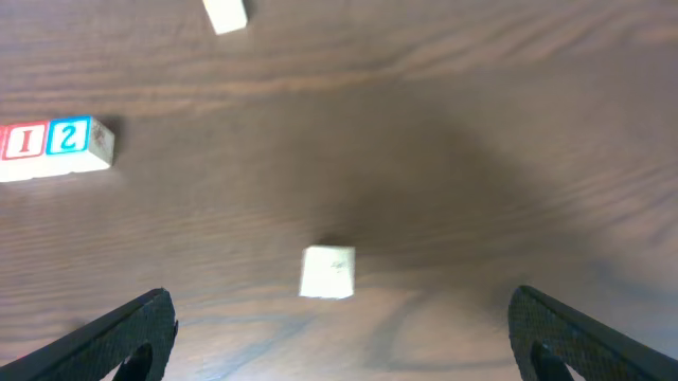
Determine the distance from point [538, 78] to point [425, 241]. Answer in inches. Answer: 7.4 in
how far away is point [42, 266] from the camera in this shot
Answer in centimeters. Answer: 24.6 cm
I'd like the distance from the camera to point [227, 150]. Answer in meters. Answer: 0.278 m
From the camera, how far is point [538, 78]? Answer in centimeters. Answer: 30.6 cm
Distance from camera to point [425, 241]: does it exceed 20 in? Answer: No
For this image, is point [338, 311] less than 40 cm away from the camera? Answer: Yes
